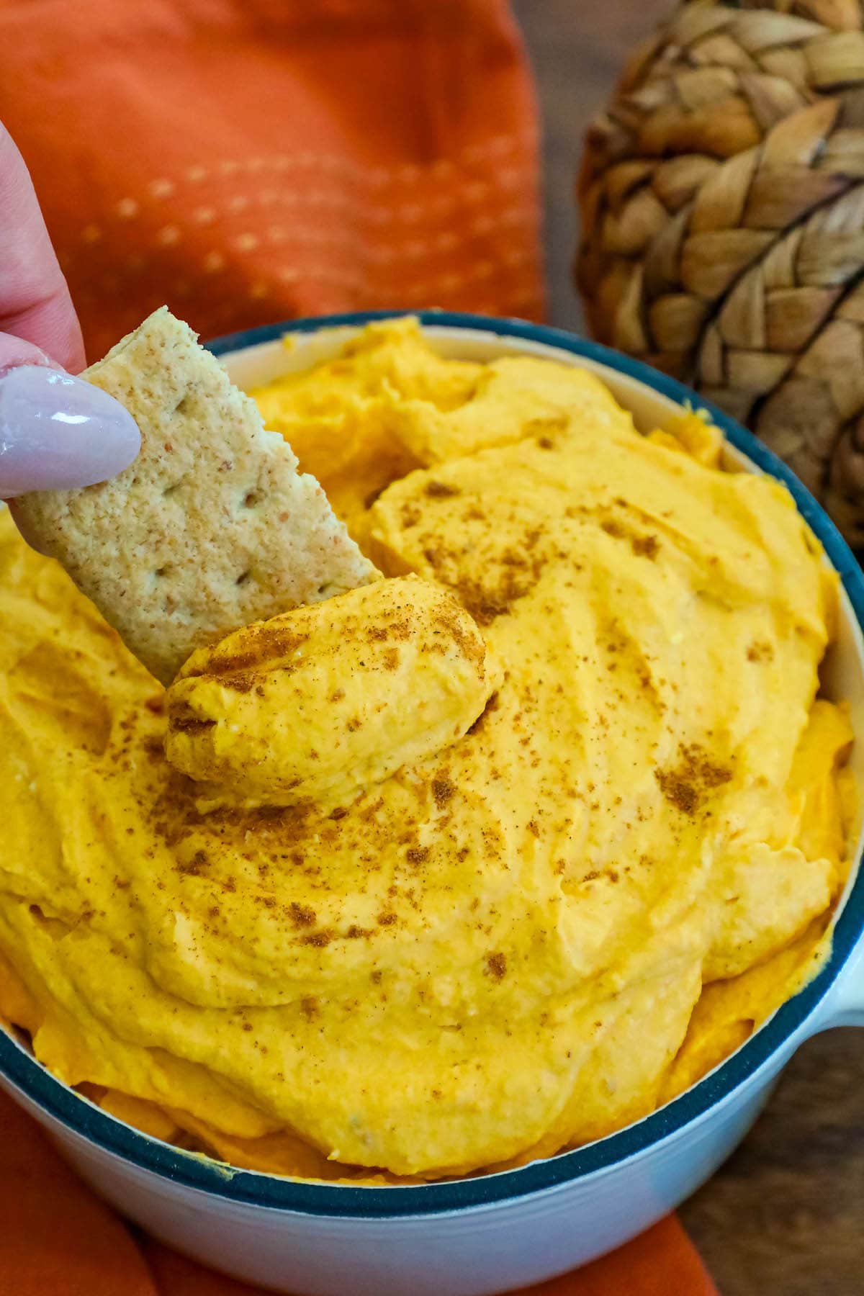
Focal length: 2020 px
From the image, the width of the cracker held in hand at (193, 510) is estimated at 34mm.
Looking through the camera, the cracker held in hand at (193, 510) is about 275mm away.
